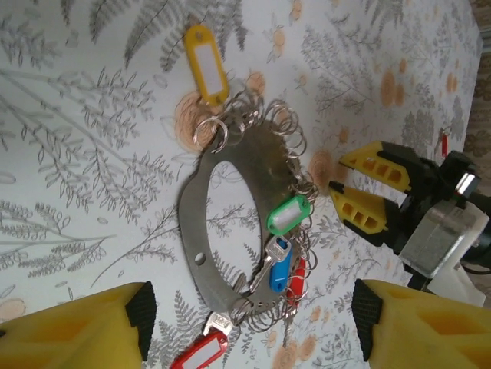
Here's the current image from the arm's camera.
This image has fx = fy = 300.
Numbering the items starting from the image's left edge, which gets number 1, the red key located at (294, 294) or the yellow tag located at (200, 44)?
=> The yellow tag
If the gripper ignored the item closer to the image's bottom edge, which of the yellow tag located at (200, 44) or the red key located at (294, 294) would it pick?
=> The yellow tag
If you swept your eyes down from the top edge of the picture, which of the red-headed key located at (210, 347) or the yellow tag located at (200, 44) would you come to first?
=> The yellow tag
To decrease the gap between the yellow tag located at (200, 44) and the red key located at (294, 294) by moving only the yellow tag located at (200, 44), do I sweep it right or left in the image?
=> Right
